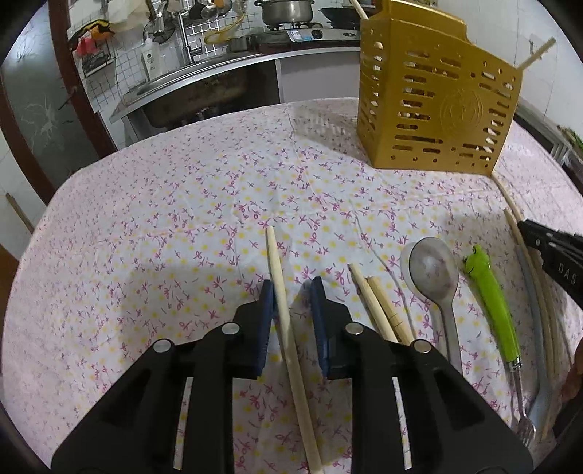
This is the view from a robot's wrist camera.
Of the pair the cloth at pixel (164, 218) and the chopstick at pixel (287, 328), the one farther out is the cloth.
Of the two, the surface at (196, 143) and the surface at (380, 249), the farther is the surface at (196, 143).
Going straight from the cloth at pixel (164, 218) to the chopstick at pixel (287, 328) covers 131 millimetres.
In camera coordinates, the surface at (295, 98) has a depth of 881 millimetres.
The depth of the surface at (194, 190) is 180 millimetres.
